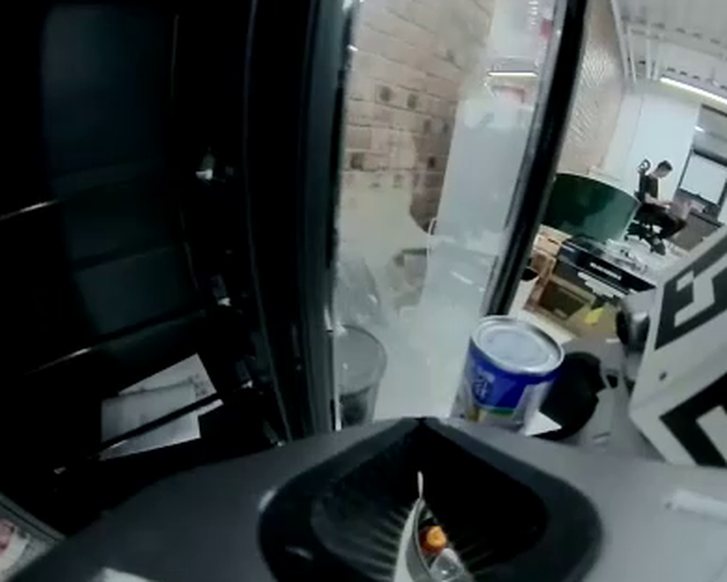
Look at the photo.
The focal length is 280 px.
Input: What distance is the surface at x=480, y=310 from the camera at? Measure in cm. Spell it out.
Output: forty-six centimetres
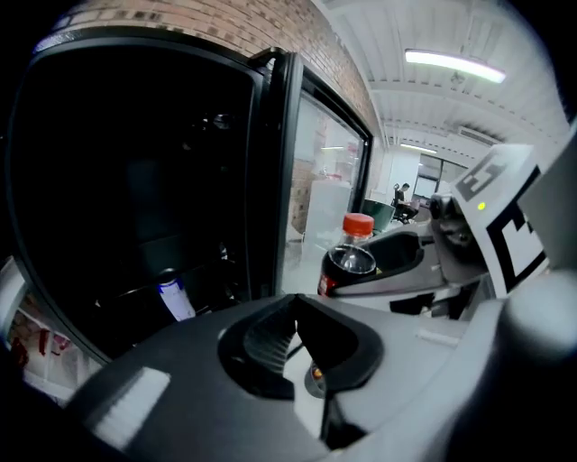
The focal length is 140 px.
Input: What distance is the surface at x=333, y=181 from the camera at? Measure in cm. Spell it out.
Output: thirty-three centimetres
